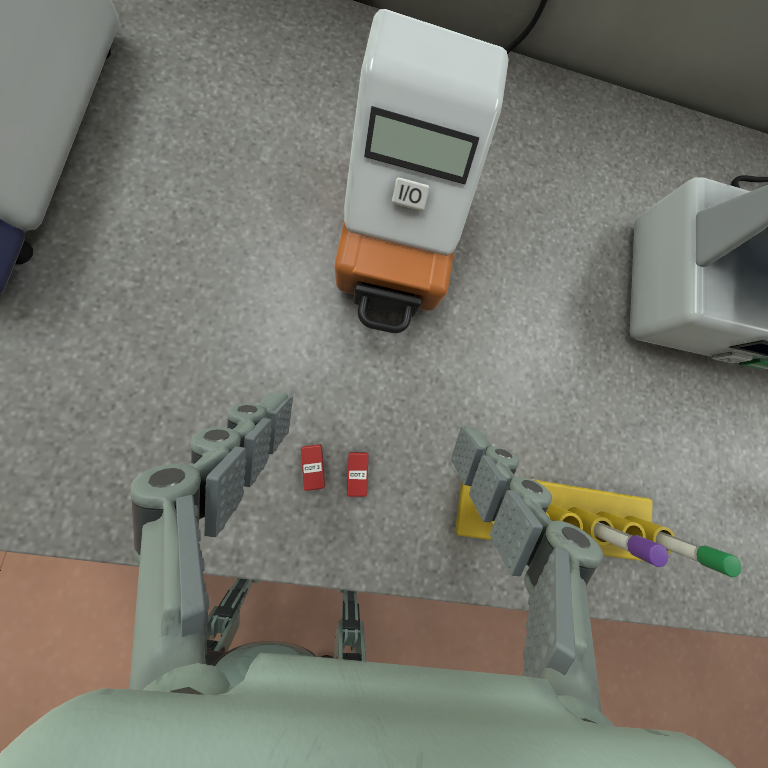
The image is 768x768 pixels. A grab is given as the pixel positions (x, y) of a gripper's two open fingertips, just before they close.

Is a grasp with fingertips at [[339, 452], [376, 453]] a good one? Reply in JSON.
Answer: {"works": true}

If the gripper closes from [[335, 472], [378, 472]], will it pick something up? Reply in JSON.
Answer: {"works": true}

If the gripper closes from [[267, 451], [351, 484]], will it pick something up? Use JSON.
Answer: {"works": false, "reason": "blocked"}

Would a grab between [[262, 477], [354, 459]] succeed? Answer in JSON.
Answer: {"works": false, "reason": "blocked"}

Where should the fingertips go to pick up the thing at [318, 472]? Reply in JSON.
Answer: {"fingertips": [[290, 468], [336, 463]]}

